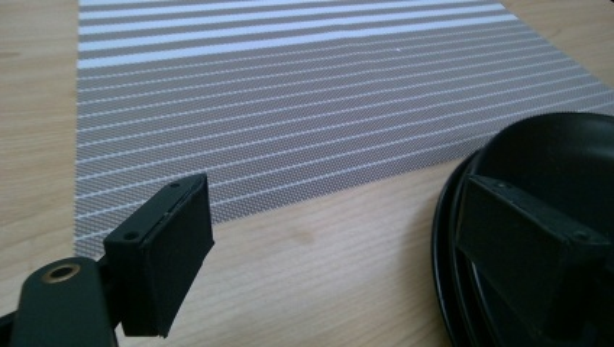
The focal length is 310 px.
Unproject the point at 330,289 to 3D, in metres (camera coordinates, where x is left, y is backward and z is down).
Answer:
(-0.013, -0.160, 0.060)

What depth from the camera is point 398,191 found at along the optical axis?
0.201 meters

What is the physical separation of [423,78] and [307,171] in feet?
0.492

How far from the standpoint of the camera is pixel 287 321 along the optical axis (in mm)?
149

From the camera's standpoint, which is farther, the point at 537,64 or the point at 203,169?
the point at 537,64

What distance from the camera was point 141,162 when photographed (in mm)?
190

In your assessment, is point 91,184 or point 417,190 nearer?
point 91,184

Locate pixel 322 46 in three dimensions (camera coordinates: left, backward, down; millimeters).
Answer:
(-15, -282, -114)

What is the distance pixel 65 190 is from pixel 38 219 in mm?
19

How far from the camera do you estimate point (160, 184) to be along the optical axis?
0.599ft

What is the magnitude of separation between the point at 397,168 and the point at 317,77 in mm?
102

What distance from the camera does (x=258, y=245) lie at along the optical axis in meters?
0.169

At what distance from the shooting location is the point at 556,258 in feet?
0.207

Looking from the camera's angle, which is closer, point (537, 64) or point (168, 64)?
point (168, 64)

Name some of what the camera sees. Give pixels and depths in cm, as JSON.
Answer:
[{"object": "placemat", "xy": [290, 109], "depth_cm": 23.1}]

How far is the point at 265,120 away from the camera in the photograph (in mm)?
222

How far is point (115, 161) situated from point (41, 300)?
0.505ft

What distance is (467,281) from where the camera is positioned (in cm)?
12.2
